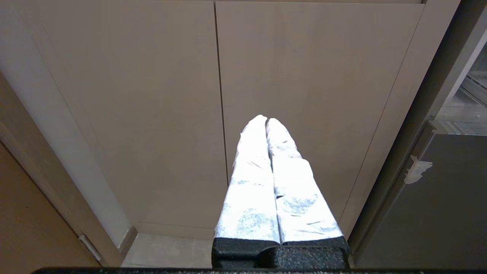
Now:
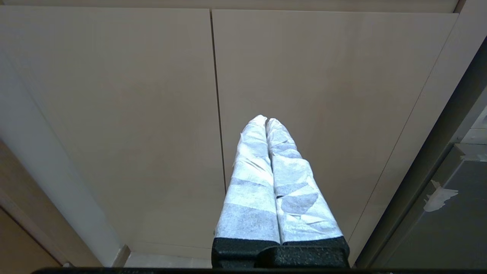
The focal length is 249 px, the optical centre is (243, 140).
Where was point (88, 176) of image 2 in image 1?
[102, 157]
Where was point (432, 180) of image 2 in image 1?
[411, 155]
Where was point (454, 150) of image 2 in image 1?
[427, 127]
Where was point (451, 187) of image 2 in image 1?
[426, 160]
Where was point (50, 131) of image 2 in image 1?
[69, 115]
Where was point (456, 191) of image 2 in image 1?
[431, 163]
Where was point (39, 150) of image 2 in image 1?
[60, 131]
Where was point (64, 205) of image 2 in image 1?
[80, 183]
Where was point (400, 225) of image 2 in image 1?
[385, 199]
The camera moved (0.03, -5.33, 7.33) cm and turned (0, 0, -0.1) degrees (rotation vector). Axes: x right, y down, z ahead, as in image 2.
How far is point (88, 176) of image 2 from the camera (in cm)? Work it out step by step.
Match in image 1: (102, 157)
Lens distortion: small
Corrected for the turn = (102, 157) rotated by (0, 0, 0.1) degrees = (102, 157)
Shift in y = 157 − 176 = -19 px
Pixels from centre = 157 − 140 = 17 px
Depth = (focal length × move down − pixels from centre × move ahead) ÷ shift = (249 × (-5.33) − 17 × 7.33) ÷ (-19) = (-1327.17 − 124.61) ÷ (-19) = -1451.78 ÷ (-19) = 76.4 cm
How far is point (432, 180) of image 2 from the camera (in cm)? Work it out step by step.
Match in image 1: (411, 155)
Lens distortion: small
Corrected for the turn = (411, 155) rotated by (0, 0, 0.1) degrees = (411, 155)
Shift in y = 155 − 180 = -25 px
Pixels from centre = 155 − 140 = 15 px
Depth = (focal length × move down − pixels from centre × move ahead) ÷ shift = (249 × (-5.33) − 15 × 7.33) ÷ (-25) = (-1327.17 − 109.95) ÷ (-25) = -1437.12 ÷ (-25) = 57.5 cm
